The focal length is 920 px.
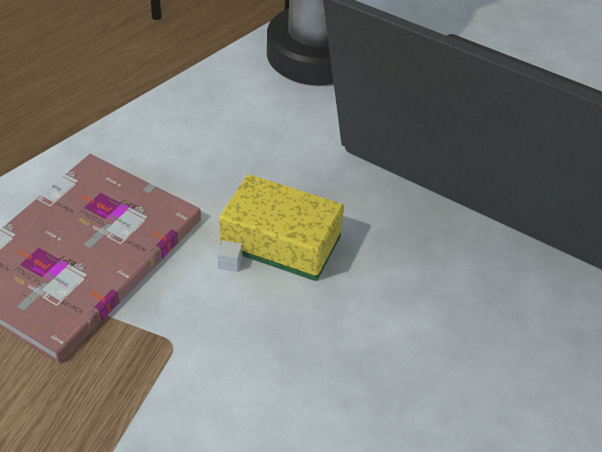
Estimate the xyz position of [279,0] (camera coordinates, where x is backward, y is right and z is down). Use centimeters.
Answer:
(-270.7, -6.2, -66.6)

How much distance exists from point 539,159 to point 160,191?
1.073 feet

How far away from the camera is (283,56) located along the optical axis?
939mm

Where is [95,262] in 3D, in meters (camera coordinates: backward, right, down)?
(-0.758, -0.171, 0.030)

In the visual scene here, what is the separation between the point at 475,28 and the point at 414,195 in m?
0.284

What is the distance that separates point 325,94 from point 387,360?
1.086 ft

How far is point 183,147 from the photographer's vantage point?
881mm

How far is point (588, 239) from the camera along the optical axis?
77.1 centimetres

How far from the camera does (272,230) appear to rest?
75.6cm

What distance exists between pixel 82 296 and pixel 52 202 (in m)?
0.113

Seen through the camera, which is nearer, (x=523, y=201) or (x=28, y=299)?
(x=28, y=299)

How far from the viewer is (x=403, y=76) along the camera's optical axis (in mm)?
731

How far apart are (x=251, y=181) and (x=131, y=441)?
9.79 inches

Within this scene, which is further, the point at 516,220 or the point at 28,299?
the point at 516,220

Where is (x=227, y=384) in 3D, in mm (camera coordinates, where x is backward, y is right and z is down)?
(-700, -56, 121)

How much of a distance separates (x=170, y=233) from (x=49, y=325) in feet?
0.434

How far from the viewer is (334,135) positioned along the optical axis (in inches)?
35.49

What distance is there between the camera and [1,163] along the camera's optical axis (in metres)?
2.184

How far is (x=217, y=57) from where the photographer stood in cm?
98.0

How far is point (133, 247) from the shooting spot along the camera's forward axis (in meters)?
0.770
